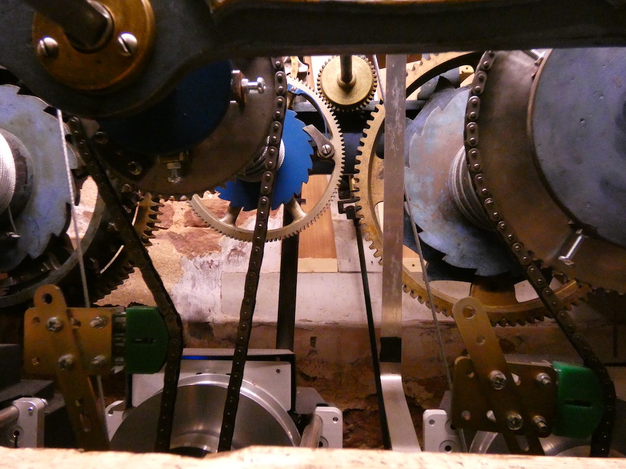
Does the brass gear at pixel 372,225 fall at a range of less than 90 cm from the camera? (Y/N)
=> Y
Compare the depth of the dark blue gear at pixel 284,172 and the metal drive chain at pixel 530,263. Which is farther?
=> The dark blue gear
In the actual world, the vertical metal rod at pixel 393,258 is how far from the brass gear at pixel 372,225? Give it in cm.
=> About 13.3 cm
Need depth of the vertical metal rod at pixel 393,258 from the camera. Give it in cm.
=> About 47.0 cm
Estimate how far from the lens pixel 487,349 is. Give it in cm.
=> About 39.5 cm
